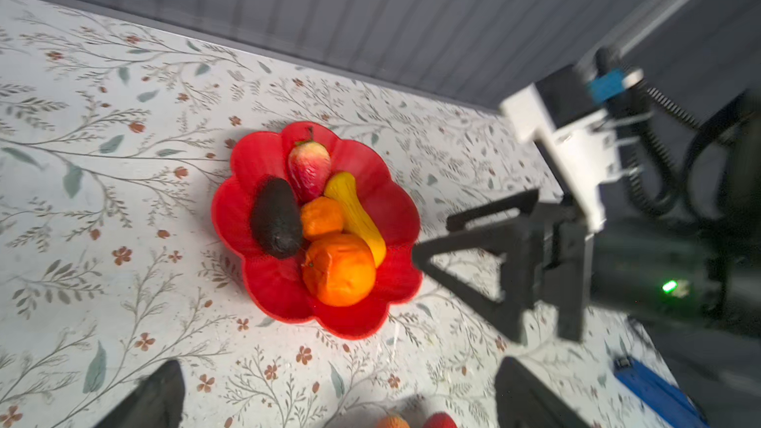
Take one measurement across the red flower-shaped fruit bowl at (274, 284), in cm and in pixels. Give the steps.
True span ≈ 24.4 cm
Opposite edges: (248, 135), (384, 321)
Apparent span = √((384 - 248)² + (321 - 135)²) = 230 px
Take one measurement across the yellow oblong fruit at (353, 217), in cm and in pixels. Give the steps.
True span ≈ 11.6 cm
Opposite edges: (334, 175), (377, 266)
Apparent span = √((377 - 334)² + (266 - 175)²) = 101 px
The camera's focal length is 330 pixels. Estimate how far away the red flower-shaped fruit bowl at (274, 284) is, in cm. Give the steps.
Distance = focal length · true span / apparent span = 330 · 24.4 / 230 = 35.0 cm
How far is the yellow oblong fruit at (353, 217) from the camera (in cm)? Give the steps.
Distance = focal length · true span / apparent span = 330 · 11.6 / 101 = 37.9 cm
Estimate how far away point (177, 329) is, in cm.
30.3
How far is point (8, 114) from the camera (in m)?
0.337
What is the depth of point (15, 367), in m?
0.247
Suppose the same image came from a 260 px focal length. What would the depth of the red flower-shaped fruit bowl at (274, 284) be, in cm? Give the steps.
Distance = focal length · true span / apparent span = 260 · 24.4 / 230 = 27.6 cm
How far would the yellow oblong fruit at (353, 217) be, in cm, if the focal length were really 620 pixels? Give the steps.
Distance = focal length · true span / apparent span = 620 · 11.6 / 101 = 71.2 cm
